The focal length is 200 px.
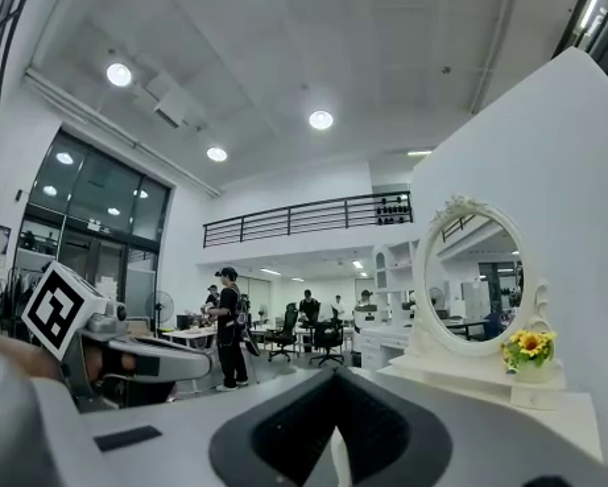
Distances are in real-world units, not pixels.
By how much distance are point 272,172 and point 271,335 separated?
4633 mm

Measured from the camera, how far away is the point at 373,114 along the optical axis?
4710 mm

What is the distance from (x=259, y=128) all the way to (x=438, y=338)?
20.182 ft

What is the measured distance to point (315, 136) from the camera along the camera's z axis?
530.5 cm

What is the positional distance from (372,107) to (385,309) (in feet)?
16.28

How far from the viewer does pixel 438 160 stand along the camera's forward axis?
218.6 centimetres

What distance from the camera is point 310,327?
3.71m

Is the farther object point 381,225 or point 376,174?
point 376,174

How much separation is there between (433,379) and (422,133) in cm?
590.5

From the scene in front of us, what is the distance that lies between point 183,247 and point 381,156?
20.243ft

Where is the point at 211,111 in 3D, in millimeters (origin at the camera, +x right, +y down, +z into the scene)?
(-2477, -3481, 4764)

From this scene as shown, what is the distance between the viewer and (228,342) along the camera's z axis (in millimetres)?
2484

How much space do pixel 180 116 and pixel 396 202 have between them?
17.455 ft

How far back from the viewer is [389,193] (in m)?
4.70

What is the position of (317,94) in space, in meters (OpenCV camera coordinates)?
(0.215, -3.670, 4.431)

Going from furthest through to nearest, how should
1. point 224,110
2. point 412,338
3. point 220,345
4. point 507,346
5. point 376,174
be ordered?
point 376,174, point 224,110, point 220,345, point 412,338, point 507,346

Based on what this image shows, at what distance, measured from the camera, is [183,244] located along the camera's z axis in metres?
5.60

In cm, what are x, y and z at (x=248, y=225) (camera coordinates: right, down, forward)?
(-159.7, -54.4, 579.6)

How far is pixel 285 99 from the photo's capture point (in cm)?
459.3

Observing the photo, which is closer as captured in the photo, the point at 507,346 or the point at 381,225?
the point at 507,346

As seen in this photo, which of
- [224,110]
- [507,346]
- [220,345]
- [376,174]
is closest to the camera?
[507,346]

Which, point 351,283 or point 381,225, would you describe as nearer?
point 381,225

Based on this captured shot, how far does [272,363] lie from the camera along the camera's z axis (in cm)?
339.3
